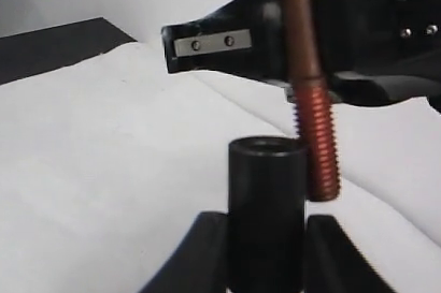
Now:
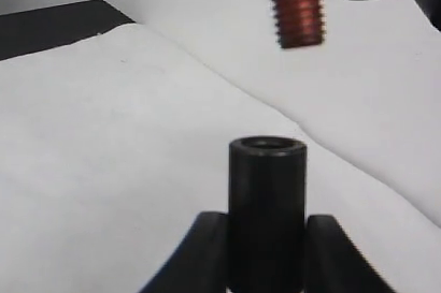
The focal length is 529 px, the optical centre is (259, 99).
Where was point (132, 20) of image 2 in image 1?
[133, 39]
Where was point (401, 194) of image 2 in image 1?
[397, 209]
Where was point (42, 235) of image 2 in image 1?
[50, 260]
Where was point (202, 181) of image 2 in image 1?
[203, 201]
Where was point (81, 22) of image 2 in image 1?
[82, 42]
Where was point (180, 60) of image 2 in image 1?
[179, 78]
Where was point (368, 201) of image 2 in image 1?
[364, 217]
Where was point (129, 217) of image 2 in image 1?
[133, 239]
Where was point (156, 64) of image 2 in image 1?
[156, 83]
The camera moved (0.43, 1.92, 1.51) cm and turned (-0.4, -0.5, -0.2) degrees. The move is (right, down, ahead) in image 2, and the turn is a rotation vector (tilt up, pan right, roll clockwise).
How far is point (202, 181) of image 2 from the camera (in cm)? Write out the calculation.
Same point in image 1: (203, 201)
Lens distortion: small
With the camera's turn undone = (203, 201) rotated by (0.4, 0.5, 0.2) degrees = (207, 197)
Disparity in y = 197 − 181 = 16 px
Pixels from centre = 197 − 99 = 98 px
Depth = (focal length × move down − pixels from centre × move ahead) / disparity = (529 × 1.92 − 98 × 1.51) / 16 = (1015.68 − 147.98) / 16 = 867.7 / 16 = 54.2 cm
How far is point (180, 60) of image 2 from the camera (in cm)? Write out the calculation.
Same point in image 1: (179, 78)
Lens distortion: small
With the camera's turn undone = (179, 78) rotated by (0.4, 0.5, 0.2) degrees = (184, 74)
Disparity in y = 74 − 60 = 14 px
Pixels from centre = 74 − 99 = -25 px
Depth = (focal length × move down − pixels from centre × move ahead) / disparity = (529 × 1.92 − (-25) × 1.51) / 14 = (1015.68 − (-37.75)) / 14 = 1053.43 / 14 = 75.2 cm
